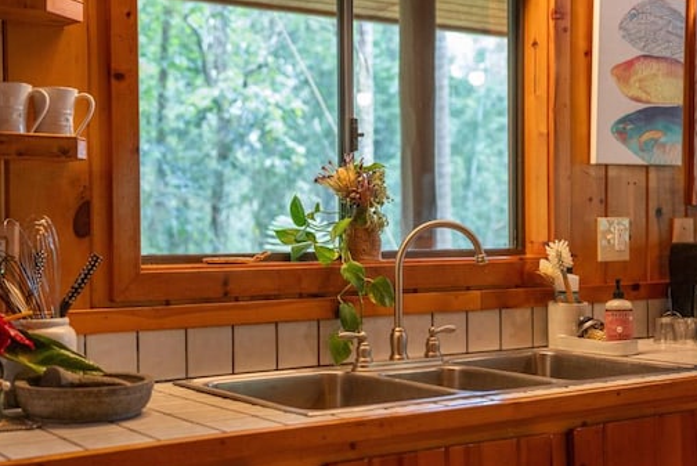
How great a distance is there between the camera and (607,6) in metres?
2.77

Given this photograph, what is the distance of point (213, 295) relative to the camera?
2.20 m

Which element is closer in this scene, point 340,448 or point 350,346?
point 340,448

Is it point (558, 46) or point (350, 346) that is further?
point (558, 46)

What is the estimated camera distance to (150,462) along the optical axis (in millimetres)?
1437

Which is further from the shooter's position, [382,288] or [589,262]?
[589,262]

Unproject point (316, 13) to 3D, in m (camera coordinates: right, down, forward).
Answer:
(-0.08, -0.57, 2.65)

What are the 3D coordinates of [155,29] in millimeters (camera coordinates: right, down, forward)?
(-531, -560, 2800)

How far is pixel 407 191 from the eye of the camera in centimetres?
277

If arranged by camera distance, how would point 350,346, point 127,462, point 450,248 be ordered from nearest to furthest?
point 127,462, point 350,346, point 450,248

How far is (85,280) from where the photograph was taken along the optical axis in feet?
6.31

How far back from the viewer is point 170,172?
326cm

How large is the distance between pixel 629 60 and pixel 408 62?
0.62m

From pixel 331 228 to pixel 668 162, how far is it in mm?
1100

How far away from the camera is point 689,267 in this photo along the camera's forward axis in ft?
9.22

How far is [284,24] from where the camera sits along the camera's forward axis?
277 cm

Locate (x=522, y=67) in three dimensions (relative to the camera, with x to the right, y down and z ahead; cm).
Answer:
(48, -46, 281)

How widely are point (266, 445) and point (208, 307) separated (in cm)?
67

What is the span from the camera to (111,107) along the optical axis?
2075 millimetres

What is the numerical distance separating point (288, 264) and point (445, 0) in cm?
96

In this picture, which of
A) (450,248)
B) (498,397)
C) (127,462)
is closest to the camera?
(127,462)

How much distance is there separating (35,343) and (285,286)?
0.68 meters

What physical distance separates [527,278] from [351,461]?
44.7 inches
